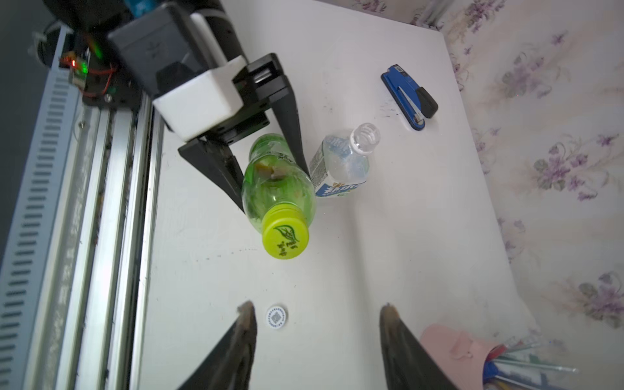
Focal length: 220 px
Would the yellow-green cap located at (x=284, y=226) need a longer hook than the white cap located at (x=276, y=314) to pull it in to the camera? No.
In the camera view, which side of the white cap located at (x=276, y=314), right or left, faces toward the gripper? Right.
Moving the yellow-green cap located at (x=284, y=226) and the white cap located at (x=276, y=314) only sideways so that one eclipses the other as seen from the camera, which gets eclipsed, the yellow-green cap located at (x=284, y=226) or the white cap located at (x=276, y=314)? The white cap.
From the wrist camera's view, if the gripper slides left, is it moving away from or toward the white cap located at (x=276, y=314)? Toward.
